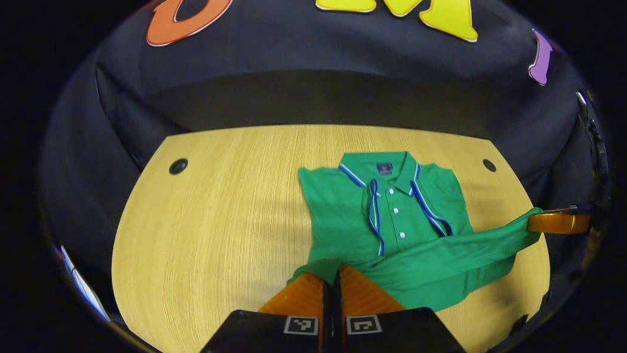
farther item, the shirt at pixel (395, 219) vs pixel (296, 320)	the shirt at pixel (395, 219)
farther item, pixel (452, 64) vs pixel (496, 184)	pixel (496, 184)
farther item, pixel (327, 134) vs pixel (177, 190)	pixel (327, 134)
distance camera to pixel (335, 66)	0.31 meters
